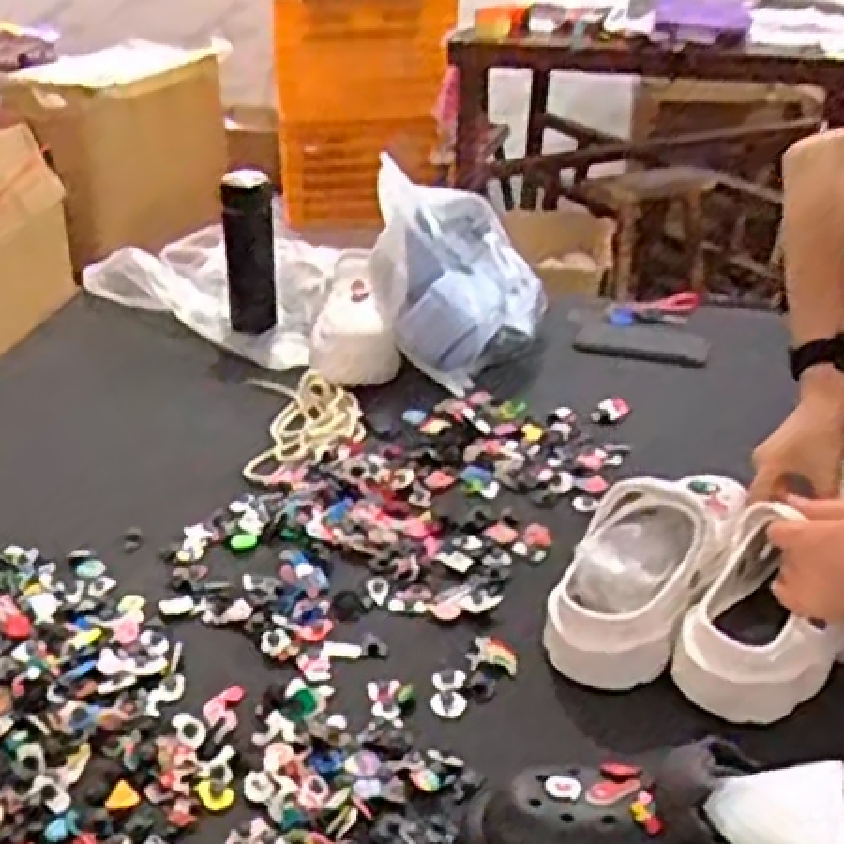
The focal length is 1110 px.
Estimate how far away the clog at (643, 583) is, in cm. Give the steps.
Edge pixels: (701, 475), (584, 687)
Physical size ≈ 19.7 cm
Apparent size = sqrt((701 - 584)^2 + (687 - 475)^2) = 242 px
Depth = focal length * physical size / apparent size = 1110 * 19.7 / 242 = 90.4 cm
